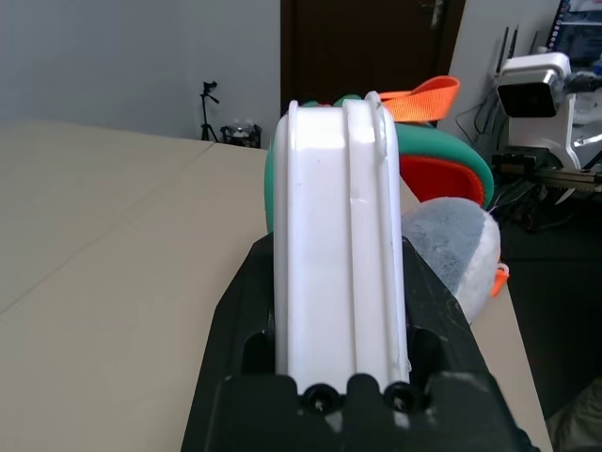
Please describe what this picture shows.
A black and white gripper is held over a beige table, with a green and red item with an orange strap and a grey and white plush toy beyond it, and a dark door and a small tripod in the background.
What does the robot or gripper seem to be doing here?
The gripper seems to be reaching toward or handling the soft items on the table.
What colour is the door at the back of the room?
Dark brown
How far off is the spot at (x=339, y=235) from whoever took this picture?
8.3cm.
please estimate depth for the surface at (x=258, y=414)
5.8cm.
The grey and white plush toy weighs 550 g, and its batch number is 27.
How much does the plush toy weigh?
The plush toy weighs 550 g.
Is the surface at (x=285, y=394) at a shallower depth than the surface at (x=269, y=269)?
Yes.
